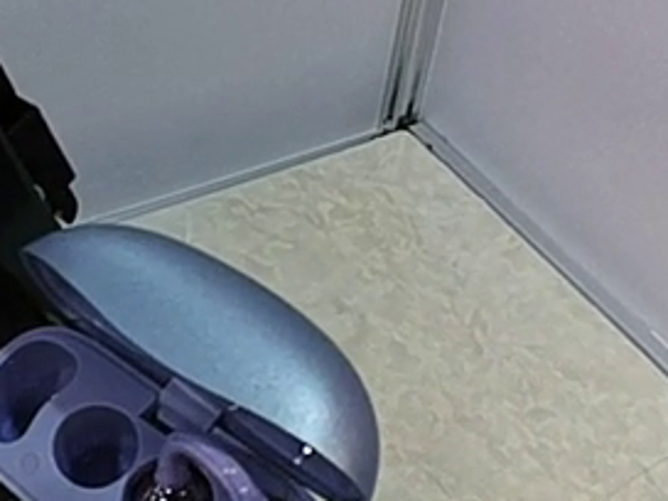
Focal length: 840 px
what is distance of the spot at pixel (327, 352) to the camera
From the lens, the spot at pixel (327, 352) is about 0.108 metres away.
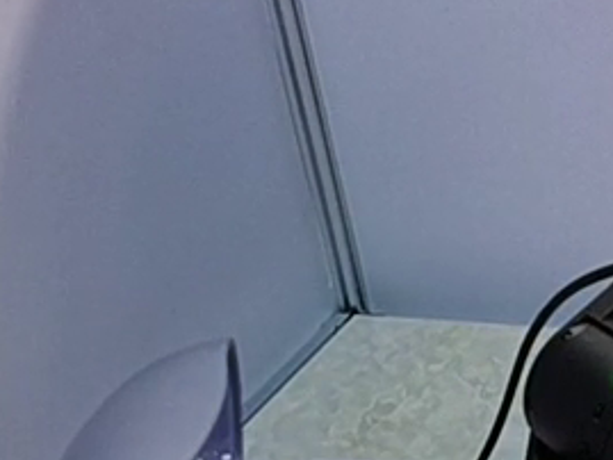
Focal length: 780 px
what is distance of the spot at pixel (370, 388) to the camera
From the lens, the spot at pixel (370, 388) is about 0.795 metres away.
